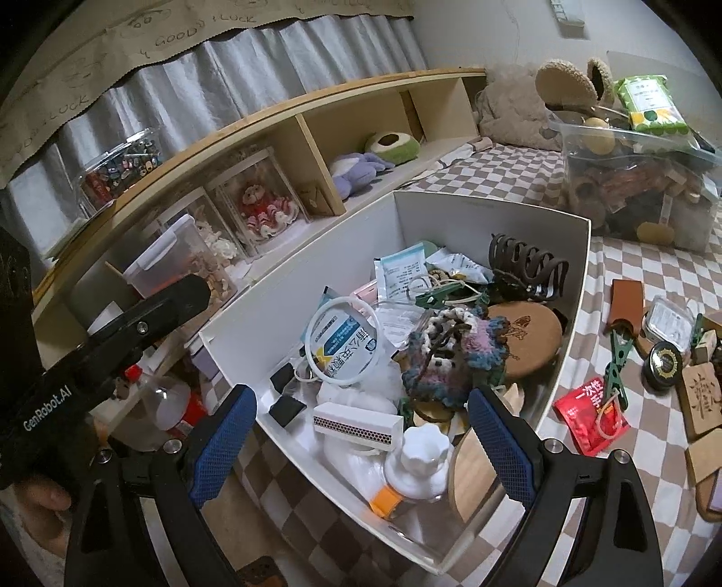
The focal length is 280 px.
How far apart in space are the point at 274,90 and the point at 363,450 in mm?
941

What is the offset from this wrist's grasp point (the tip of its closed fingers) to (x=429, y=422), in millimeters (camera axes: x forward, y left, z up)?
(56, -47, -43)

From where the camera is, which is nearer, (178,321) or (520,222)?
(178,321)

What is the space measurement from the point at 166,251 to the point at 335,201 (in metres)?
0.37

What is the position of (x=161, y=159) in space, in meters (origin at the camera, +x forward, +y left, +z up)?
(0.367, 0.383, 0.288)

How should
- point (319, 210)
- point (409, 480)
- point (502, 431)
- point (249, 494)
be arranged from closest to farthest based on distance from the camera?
point (502, 431) < point (409, 480) < point (249, 494) < point (319, 210)

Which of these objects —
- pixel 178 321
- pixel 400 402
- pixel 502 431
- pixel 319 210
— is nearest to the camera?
pixel 502 431

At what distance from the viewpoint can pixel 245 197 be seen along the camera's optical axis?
574 millimetres

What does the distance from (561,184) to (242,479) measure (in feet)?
2.61

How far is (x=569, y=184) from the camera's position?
35.3 centimetres

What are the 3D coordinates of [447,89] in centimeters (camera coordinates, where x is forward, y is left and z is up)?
(75.7, -31.4, 82.0)

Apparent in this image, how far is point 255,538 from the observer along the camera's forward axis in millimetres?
198

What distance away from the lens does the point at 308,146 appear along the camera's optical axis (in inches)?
19.22

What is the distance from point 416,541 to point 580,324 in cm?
27.9

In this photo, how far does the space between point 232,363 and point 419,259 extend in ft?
0.80

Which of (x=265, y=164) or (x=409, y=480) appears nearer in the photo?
(x=409, y=480)

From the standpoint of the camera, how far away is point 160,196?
40.3 cm

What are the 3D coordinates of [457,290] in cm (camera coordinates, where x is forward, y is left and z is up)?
(28.6, -10.0, 2.2)

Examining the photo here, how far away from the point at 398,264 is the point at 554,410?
24.4 centimetres

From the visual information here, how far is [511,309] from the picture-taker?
0.778 feet

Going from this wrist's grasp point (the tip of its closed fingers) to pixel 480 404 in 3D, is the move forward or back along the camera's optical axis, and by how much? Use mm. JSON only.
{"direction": "back", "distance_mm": 30}

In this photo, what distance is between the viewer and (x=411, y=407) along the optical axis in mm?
197

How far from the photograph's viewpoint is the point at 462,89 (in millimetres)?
721

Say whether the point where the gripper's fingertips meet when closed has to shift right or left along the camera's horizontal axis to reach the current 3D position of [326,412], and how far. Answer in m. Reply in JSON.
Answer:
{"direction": "left", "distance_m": 0.028}

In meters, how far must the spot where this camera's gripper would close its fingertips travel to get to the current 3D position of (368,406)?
0.08

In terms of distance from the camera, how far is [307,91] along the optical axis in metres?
0.71

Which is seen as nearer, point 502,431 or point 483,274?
point 502,431
